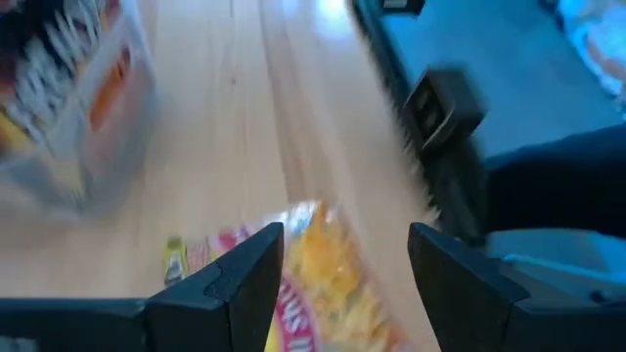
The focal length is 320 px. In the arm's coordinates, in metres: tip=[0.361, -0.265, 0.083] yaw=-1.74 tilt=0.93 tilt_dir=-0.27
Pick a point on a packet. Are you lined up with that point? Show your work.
Packet: at (331, 316)
Going straight down, the gripper lands at: (315, 290)
Offset right in the picture ≈ 0.008 m
Offset up in the picture ≈ -0.013 m
Picture right, in the arm's axes = (cos(yaw), sin(yaw)) = (cos(-1.74), sin(-1.74)) = (-0.168, -0.986)
Picture up, in the arm's axes = (-sin(yaw), cos(yaw)) = (0.986, -0.168)
Move = offset right * picture right + offset up * picture up = 0.008 * (-0.168, -0.986) + (-0.013) * (0.986, -0.168) = (-0.014, -0.006) m
Target = tip + move = (0.361, -0.265) + (-0.014, -0.006) = (0.347, -0.271) m
Length of the move = sqrt((-0.014)^2 + (-0.006)^2) = 0.015 m
Lined up (within 0.02 m)? 0.015 < 0.02, so yes
